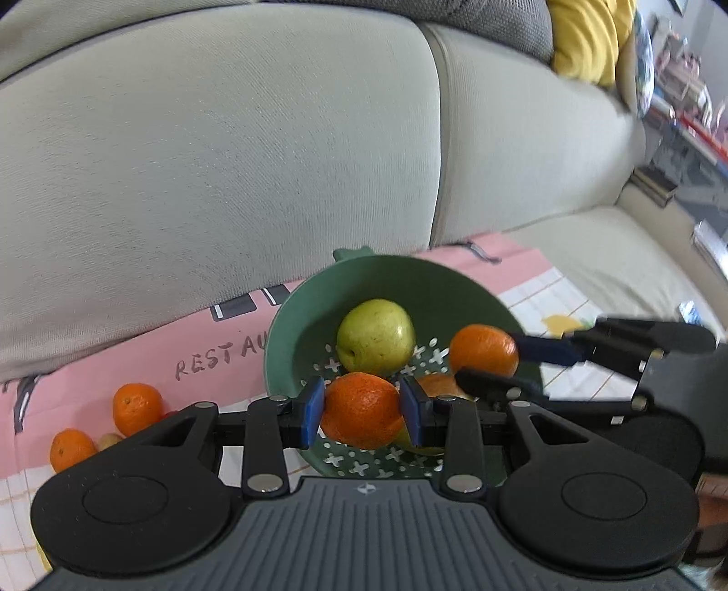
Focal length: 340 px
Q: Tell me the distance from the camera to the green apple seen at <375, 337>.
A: 25.3 centimetres.
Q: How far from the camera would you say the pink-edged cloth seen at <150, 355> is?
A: 26.7 centimetres.
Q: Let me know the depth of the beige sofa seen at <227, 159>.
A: 26.6 centimetres.
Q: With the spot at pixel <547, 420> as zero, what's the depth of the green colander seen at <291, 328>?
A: 15.9 centimetres.
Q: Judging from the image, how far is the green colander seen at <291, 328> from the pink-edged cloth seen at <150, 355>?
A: 15.3 centimetres.
